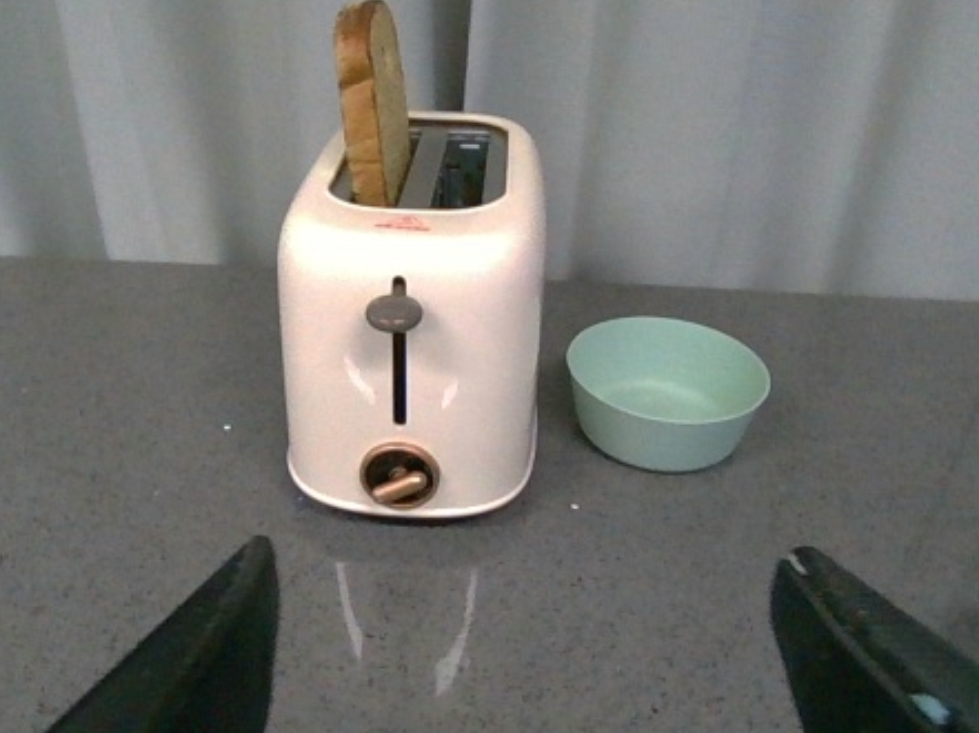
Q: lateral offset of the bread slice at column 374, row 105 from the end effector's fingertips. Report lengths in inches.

1.6 in left

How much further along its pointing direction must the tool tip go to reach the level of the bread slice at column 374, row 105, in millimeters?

approximately 355 mm

